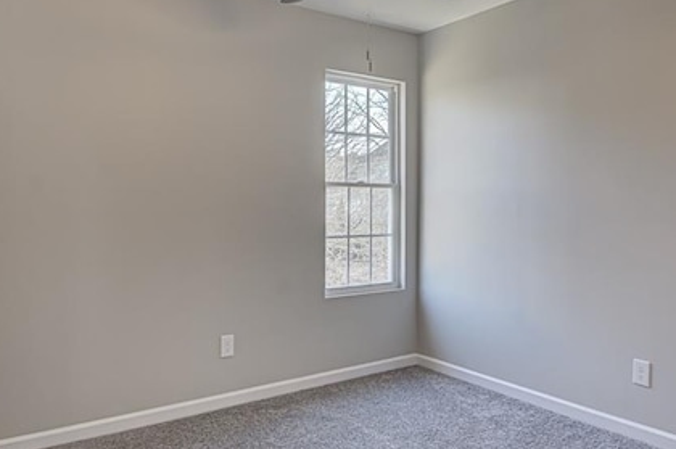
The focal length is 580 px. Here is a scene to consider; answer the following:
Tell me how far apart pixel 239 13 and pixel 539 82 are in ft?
5.99

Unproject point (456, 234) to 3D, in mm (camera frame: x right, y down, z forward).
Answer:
(811, 63, 3981)

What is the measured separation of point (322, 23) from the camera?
12.2 ft

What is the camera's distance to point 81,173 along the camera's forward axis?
290 cm

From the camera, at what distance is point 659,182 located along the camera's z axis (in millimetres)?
2845

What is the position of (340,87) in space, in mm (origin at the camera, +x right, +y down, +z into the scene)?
(17, -938, 3931)

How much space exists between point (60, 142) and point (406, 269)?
2448 millimetres

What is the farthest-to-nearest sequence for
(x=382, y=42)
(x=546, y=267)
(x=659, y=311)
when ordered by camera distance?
(x=382, y=42)
(x=546, y=267)
(x=659, y=311)

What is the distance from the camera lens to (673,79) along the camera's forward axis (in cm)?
276

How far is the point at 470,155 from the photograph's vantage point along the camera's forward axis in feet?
12.7

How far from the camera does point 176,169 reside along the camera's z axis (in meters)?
3.18

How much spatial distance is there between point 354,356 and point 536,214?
5.01 feet

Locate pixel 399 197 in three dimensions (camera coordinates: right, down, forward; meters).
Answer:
(0.45, -0.20, 4.24)

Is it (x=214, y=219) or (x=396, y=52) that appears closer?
(x=214, y=219)

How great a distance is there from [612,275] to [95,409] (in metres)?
2.76

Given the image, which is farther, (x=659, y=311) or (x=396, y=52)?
(x=396, y=52)

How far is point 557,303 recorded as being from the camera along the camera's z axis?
132 inches

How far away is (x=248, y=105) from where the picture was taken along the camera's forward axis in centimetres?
344

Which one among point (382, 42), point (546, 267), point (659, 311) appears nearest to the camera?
point (659, 311)

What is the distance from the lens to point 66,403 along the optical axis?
291 centimetres

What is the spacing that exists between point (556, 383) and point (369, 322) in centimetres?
126

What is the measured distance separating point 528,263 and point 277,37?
6.75ft

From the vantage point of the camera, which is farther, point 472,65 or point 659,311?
point 472,65
